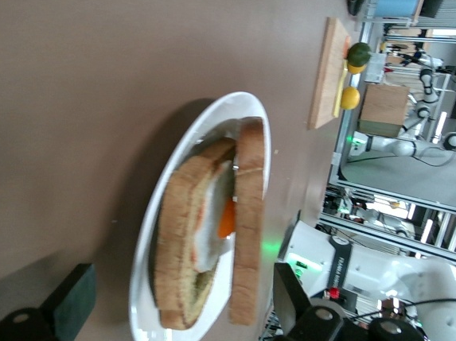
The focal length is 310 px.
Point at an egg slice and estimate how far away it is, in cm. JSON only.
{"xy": [207, 245], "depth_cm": 22.7}
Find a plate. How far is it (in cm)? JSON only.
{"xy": [239, 106], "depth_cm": 25.7}
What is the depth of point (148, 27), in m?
0.178
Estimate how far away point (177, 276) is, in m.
0.197
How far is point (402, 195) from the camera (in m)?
1.902
